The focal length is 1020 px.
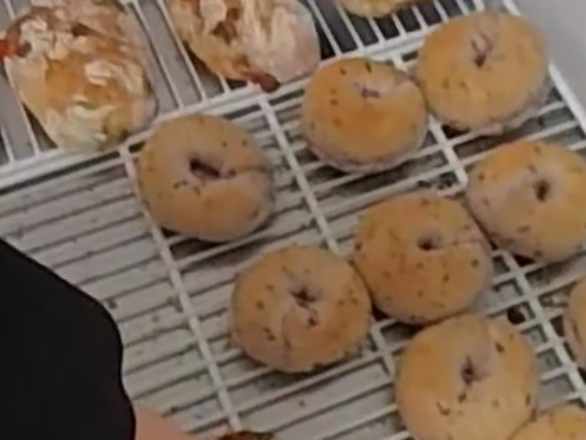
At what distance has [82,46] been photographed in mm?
762

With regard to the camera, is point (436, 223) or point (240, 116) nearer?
point (436, 223)

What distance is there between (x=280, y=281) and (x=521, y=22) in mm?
291

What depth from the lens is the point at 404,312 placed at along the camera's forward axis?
72.3 cm

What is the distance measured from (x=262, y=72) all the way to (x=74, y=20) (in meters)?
0.148

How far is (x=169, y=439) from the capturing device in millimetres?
443

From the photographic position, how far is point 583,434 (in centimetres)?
66.7

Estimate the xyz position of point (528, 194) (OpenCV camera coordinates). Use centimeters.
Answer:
(17.1, -1.8, 74.7)

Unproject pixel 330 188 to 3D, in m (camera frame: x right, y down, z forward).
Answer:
(0.029, -0.025, 0.794)

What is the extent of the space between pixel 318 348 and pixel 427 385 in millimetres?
77

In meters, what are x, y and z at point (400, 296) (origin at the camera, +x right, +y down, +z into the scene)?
(0.076, 0.054, 0.719)

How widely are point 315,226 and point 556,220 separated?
7.04 inches

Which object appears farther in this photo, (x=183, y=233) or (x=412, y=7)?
(x=412, y=7)

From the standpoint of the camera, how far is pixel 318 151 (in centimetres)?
78.1

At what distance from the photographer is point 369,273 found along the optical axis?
723mm

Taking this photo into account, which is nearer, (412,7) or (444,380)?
(444,380)

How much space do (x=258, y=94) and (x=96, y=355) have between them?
1.346 ft

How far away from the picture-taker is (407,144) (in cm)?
77.8

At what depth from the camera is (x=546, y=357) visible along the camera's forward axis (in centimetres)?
74.5

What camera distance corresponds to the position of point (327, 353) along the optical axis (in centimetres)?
69.5

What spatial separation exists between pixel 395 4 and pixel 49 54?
0.282m
